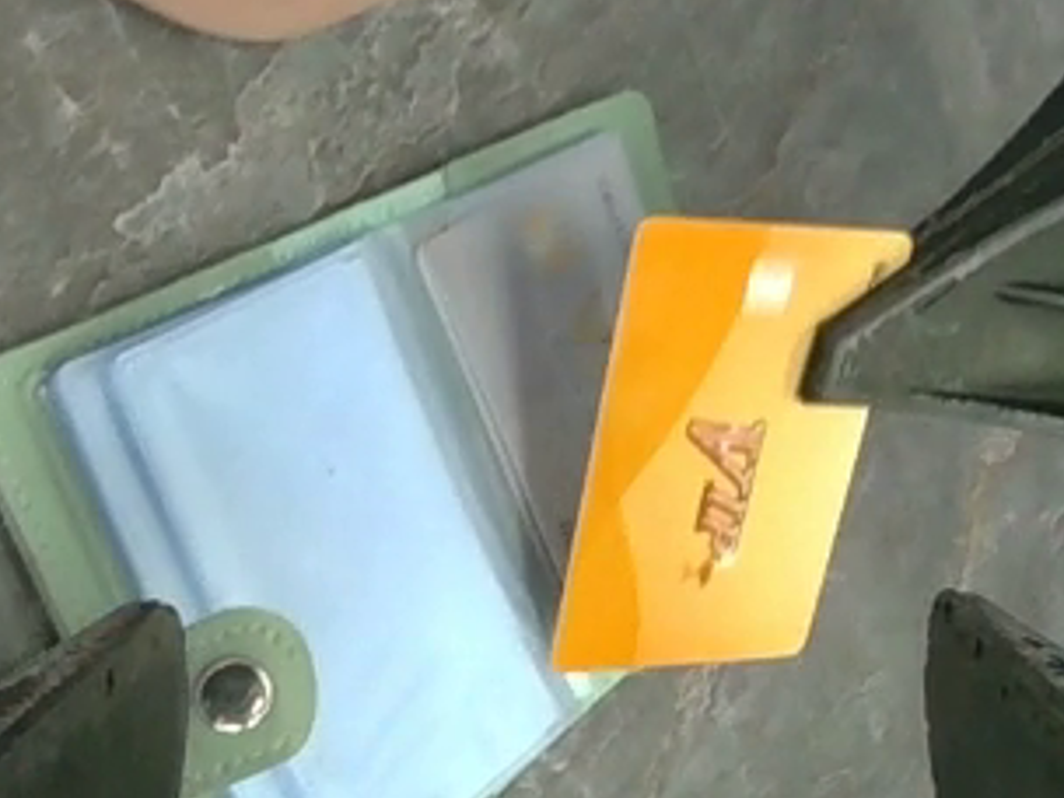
How long is it, the orange credit card @ [715, 460]? Tell me briefly.
Answer: Looks like 8.0 cm.
Give me the depth of the green cover @ [15, 439]. Tell me briefly.
Answer: Roughly 21.3 cm from the viewpoint.
